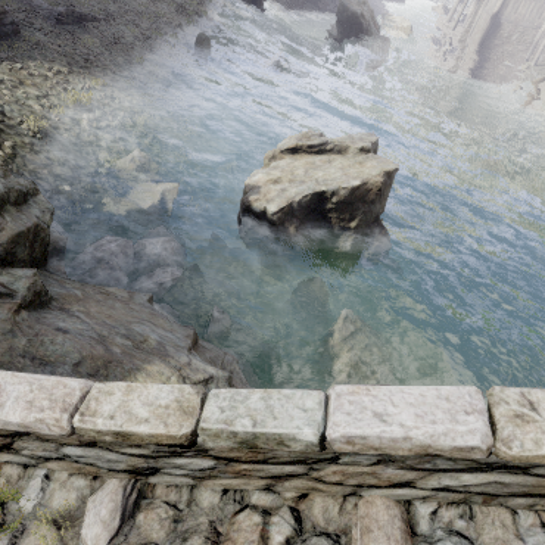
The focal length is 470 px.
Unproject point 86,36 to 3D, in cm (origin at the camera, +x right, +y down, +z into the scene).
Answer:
(-554, -688, 1463)

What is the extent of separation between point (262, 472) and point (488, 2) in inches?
2496

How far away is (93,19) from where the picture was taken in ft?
51.7

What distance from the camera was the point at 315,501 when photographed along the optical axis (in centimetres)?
255

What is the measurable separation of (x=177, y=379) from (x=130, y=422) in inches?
75.6

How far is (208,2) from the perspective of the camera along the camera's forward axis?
2679 centimetres

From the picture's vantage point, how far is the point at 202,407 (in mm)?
2537

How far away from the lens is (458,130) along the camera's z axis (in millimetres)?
26574

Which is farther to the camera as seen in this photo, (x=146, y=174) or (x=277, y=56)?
(x=277, y=56)

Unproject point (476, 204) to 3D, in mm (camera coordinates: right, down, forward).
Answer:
(7260, -2336, 17448)

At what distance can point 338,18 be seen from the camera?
35605 millimetres

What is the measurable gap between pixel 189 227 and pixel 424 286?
5.71 m

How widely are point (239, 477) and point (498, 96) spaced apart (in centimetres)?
3963

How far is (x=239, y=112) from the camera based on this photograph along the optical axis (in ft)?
54.4

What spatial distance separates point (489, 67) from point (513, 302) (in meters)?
42.1

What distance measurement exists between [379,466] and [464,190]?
17619mm

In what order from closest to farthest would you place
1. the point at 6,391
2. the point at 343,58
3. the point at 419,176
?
1. the point at 6,391
2. the point at 419,176
3. the point at 343,58

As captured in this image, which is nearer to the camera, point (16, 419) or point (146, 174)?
point (16, 419)

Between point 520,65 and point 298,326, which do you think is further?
point 520,65

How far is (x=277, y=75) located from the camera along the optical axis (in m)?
21.9

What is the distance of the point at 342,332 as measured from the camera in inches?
319

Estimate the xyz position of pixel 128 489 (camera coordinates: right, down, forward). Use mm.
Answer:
(-881, 1335, 2729)

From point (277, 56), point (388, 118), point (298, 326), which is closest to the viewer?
point (298, 326)
